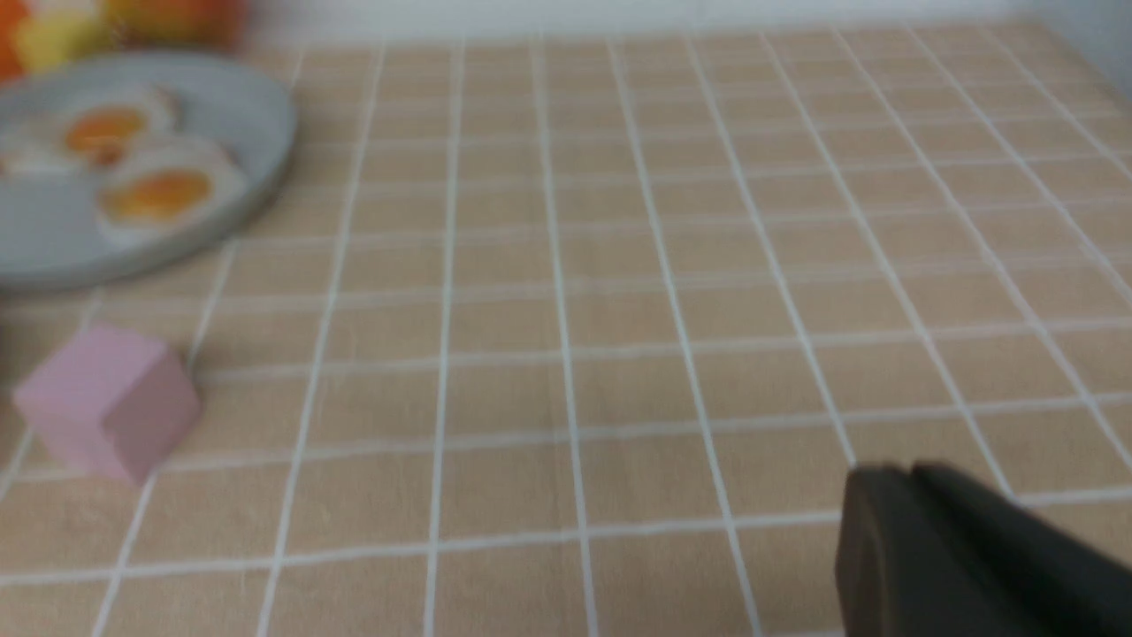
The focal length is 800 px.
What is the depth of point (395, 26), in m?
0.522
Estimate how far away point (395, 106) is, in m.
0.450
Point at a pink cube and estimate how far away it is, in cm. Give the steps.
Pixel: (108, 403)
Opposite edges: (58, 459), (167, 345)
Apparent size = √((167 − 58)² + (459 − 345)²) = 158 px
True size ≈ 5.3 cm
Depth = focal length × true size ÷ apparent size = 800 × 5.3 ÷ 158 = 26.8 cm
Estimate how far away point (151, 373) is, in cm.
26.4
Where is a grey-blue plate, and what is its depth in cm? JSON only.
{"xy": [237, 109], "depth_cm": 43.8}
